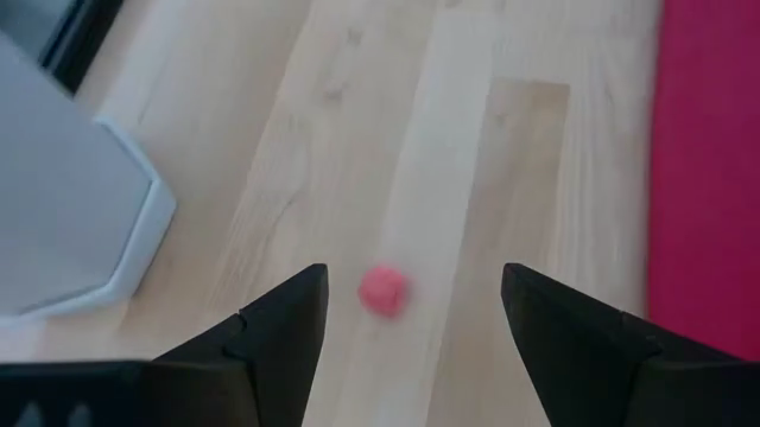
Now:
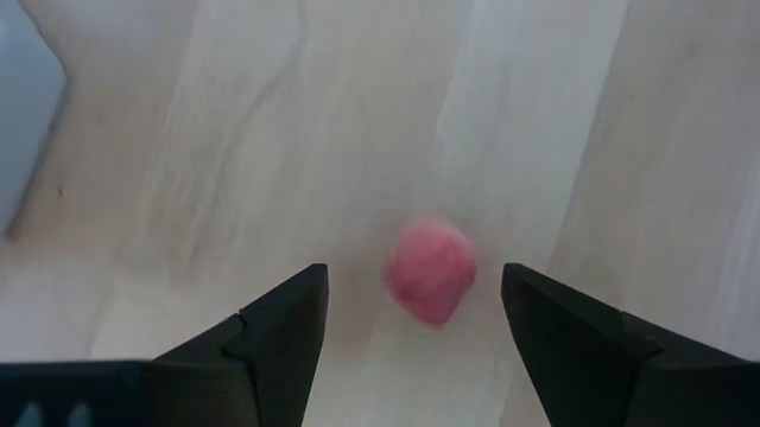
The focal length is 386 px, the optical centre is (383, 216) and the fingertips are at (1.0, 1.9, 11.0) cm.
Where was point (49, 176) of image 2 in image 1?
[162, 258]
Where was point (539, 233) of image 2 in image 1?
[441, 274]
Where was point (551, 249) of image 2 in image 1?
[450, 284]
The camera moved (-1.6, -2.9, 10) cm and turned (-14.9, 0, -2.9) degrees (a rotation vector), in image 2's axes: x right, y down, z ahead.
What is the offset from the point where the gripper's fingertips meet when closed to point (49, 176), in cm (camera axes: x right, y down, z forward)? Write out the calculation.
In image 1: (162, 258)
Lens distortion: small
Corrected for the turn = (162, 258) rotated by (14.9, 0, 2.9) degrees = (161, 146)
Parallax in x = 161 - 49 = 112 px
Pixels from centre = 161 - 383 = -222 px
Depth = (focal length · move right - pixels from centre · move ahead) / parallax = (386 · (-1.6) - (-222) · 10) / 112 = (-617.6 - (-2220)) / 112 = 1602.4 / 112 = 14.3 cm
Right of the camera ≈ -12.6 cm
Down from the camera ≈ -1.5 cm
From the fingertips = (right, down, depth) - fingertips = (-12.6, -1.5, 14.3) - (1.0, 1.9, 11.0) = (-13.6, -3.4, 3.3) cm
Would closing now pinch that exact spot? no
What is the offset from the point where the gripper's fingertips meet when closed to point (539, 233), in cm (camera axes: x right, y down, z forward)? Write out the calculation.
In image 1: (441, 274)
Lens distortion: small
Corrected for the turn = (441, 274) rotated by (14.9, 0, 2.9) degrees = (440, 176)
Parallax in x = 440 - 539 = -99 px
Pixels from centre = 440 - 383 = 57 px
Depth = (focal length · move right - pixels from centre · move ahead) / parallax = (386 · (-1.6) - 57 · 10) / (-99) = (-617.6 - 570) / (-99) = -1187.6 / (-99) = 12.0 cm
Right of the camera = (x - centre x) · depth / focal length = (539 - 383) · 12.0 / 386 = 4.8 cm
Down from the camera = (y - centre y) · depth / focal length = (233 - 216) · 12.0 / 386 = 0.5 cm
From the fingertips = (right, down, depth) - fingertips = (4.8, 0.5, 12.0) - (1.0, 1.9, 11.0) = (3.8, -1.4, 1.0) cm
Would closing now pinch that exact spot? maybe
